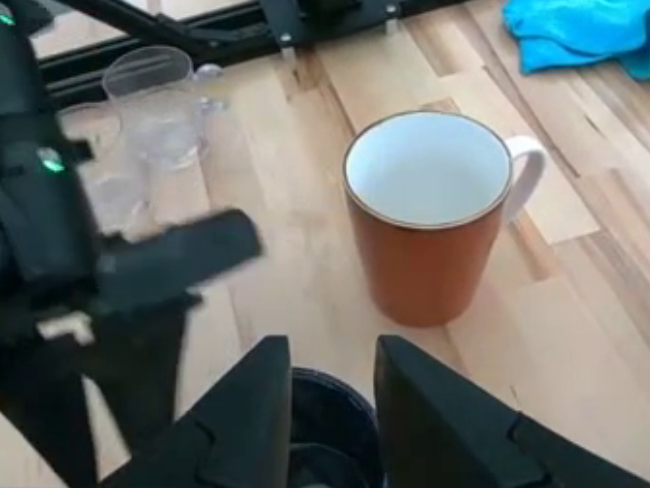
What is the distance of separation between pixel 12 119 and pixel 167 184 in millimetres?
337

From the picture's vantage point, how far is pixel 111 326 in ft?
0.668

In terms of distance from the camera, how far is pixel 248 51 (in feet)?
2.059

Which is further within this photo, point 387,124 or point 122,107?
point 122,107

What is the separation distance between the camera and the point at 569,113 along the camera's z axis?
0.543m

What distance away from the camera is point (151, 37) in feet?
1.925

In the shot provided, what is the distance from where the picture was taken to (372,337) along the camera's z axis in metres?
0.427

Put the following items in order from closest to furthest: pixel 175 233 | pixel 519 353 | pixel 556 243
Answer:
pixel 175 233 → pixel 519 353 → pixel 556 243

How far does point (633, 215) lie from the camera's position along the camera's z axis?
0.472 meters

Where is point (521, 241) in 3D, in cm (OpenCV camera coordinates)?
(14.1, -0.2, 46.6)

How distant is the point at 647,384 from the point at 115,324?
1.083 feet

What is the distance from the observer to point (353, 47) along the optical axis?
632 millimetres

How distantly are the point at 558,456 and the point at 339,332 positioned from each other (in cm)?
36.8

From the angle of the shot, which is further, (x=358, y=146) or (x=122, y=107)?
(x=122, y=107)

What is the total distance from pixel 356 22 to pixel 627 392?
1.353 ft

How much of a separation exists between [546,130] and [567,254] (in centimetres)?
12.9

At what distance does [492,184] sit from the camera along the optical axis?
0.349 m

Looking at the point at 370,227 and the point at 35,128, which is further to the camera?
the point at 370,227

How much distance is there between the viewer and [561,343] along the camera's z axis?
1.355ft

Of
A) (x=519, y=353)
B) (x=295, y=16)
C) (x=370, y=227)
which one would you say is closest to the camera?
(x=370, y=227)

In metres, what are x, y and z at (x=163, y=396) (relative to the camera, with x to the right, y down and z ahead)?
(-0.063, 0.059, 0.240)

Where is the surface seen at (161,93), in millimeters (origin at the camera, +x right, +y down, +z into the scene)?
(-147, -134, 556)

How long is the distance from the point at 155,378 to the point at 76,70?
1.609 feet
